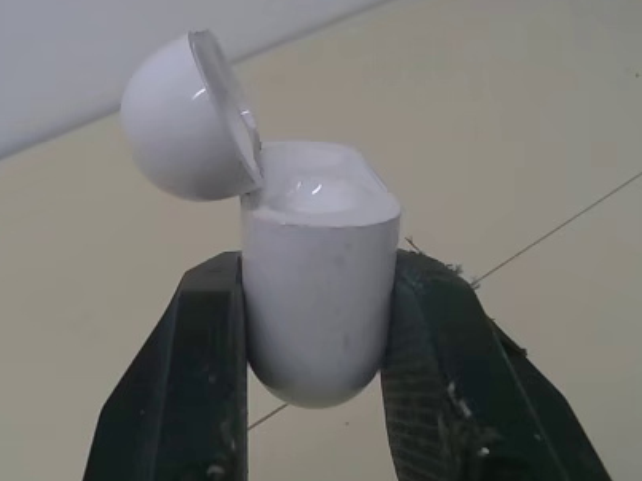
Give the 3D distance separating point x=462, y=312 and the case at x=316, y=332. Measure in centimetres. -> approx. 1.8 cm
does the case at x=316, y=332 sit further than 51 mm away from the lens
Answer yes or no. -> yes
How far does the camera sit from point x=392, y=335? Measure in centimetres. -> approx. 8.4 cm
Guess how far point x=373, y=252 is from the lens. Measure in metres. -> approx. 0.078 m
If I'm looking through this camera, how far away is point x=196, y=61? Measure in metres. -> approx. 0.072 m
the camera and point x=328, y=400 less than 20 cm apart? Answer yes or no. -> yes
